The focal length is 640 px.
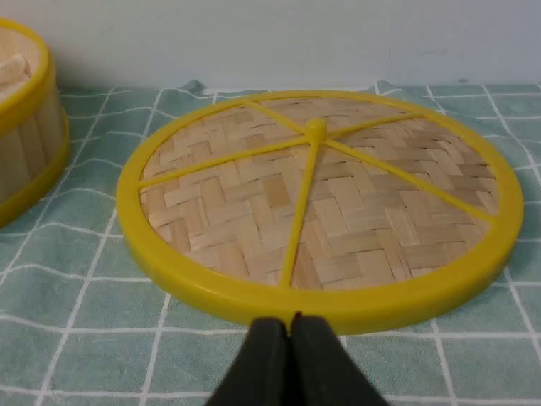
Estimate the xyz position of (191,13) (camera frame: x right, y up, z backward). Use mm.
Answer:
(-66, 159, -540)

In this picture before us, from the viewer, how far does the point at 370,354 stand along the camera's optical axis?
0.306m

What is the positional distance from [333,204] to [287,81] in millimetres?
229

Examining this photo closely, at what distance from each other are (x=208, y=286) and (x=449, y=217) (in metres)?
0.141

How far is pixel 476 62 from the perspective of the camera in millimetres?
553

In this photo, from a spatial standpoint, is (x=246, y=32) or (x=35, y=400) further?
(x=246, y=32)

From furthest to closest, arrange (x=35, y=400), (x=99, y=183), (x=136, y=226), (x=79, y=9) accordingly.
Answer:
(x=79, y=9)
(x=99, y=183)
(x=136, y=226)
(x=35, y=400)

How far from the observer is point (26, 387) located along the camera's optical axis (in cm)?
30.1

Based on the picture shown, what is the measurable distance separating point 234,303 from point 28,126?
0.653 ft

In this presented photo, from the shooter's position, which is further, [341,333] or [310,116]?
[310,116]

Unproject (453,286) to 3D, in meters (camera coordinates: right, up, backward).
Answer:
(0.089, -0.041, -0.317)

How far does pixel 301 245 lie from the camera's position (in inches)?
13.57

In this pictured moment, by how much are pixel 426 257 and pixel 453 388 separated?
7.2 centimetres

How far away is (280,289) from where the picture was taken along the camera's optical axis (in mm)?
316

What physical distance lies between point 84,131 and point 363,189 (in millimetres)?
246

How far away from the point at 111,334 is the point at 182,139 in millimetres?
172

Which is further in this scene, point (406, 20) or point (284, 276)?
point (406, 20)

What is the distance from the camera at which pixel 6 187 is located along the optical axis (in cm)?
40.7

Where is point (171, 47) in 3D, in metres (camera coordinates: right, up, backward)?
(-0.086, 0.136, -0.560)

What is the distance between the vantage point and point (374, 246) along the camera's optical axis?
0.342 meters

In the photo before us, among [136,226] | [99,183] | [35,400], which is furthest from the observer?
[99,183]

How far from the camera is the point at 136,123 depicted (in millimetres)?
518

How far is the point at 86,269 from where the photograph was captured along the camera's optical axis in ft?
1.214
